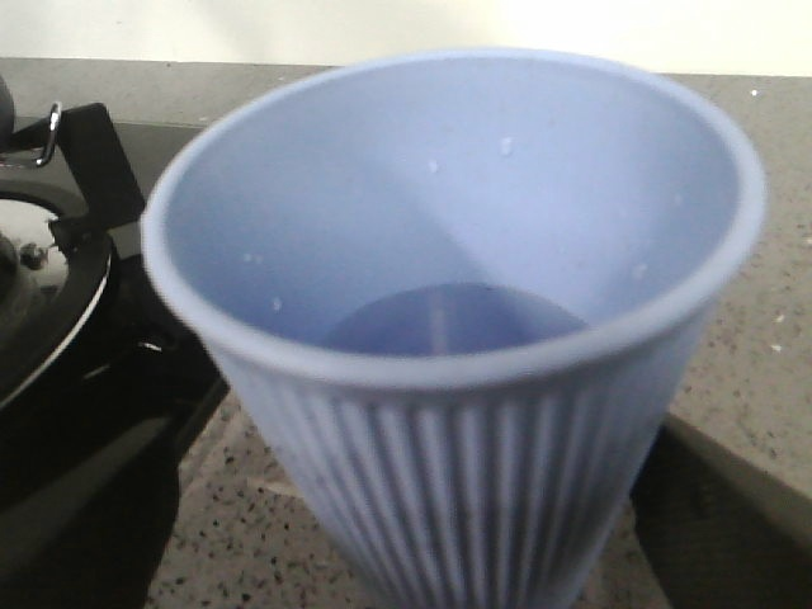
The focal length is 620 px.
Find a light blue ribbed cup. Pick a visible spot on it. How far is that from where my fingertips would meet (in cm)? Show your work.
Where the fingertips would meet: at (414, 460), depth ≈ 11.7 cm
Light blue ribbed cup: at (576, 183), depth ≈ 11.5 cm
Forward = object depth − fingertip depth = 11.5 − 11.7 = -0.2 cm
Right of the fingertips ≈ 3.0 cm
Down from the fingertips ≈ -5.2 cm
Total distance = √(forward² + right² + down²) = √((-0.2)² + 3.0² + (-5.2)²) = 6.0 cm
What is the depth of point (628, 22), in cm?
33.9
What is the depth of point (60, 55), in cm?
48.1
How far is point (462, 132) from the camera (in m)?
0.118
